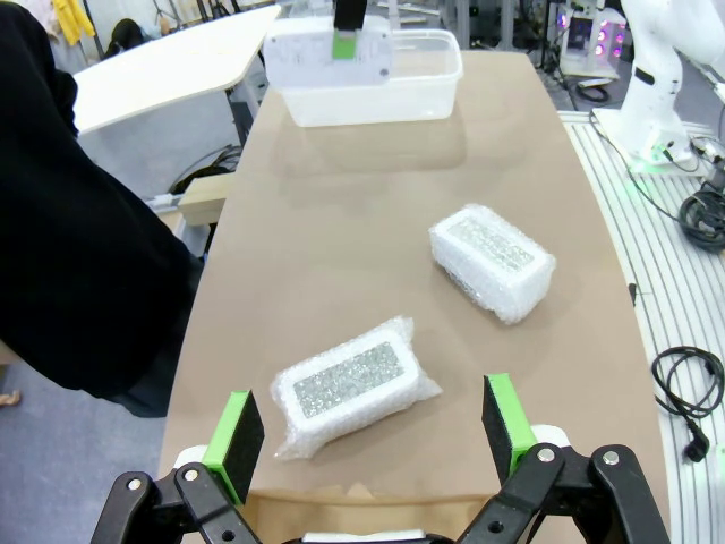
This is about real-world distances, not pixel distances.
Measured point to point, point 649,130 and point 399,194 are 61.7 cm apart.
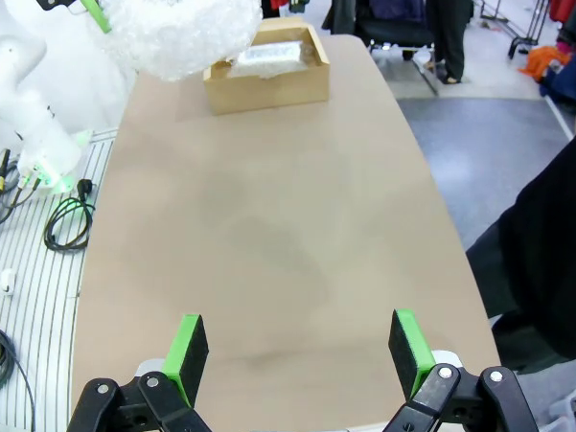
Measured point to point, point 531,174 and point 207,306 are 201.5 cm apart.
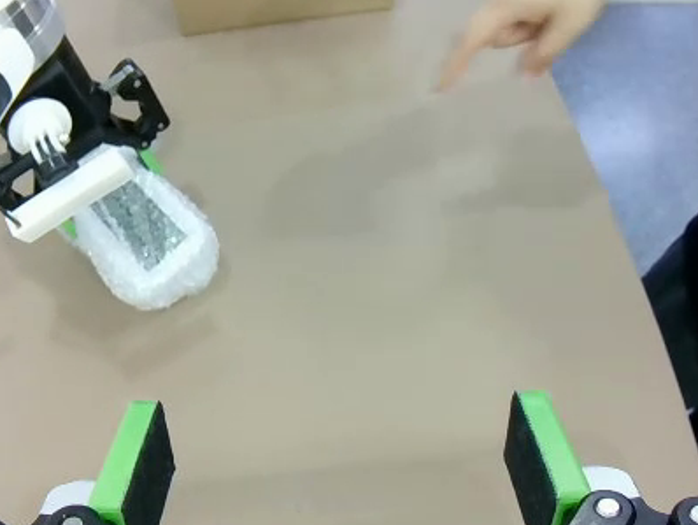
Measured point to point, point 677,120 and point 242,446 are 183.3 cm apart.
